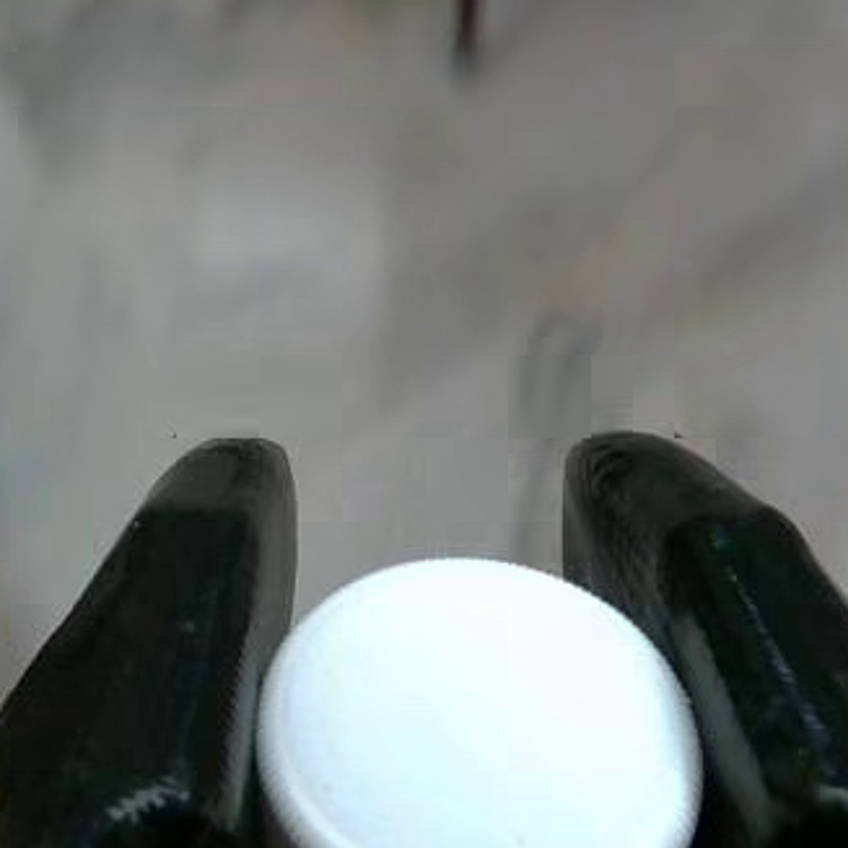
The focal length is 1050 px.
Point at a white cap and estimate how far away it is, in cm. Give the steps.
Location: (478, 753)
Edge pixels: (263, 789), (698, 789)
Apparent size = 698 − 263 = 435 px
Real size ≈ 2.6 cm
Distance = focal length × real size / apparent size = 1050 × 2.6 / 435 = 6.3 cm
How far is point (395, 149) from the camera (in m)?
0.965
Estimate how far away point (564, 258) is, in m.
0.884
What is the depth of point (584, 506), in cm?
8.9
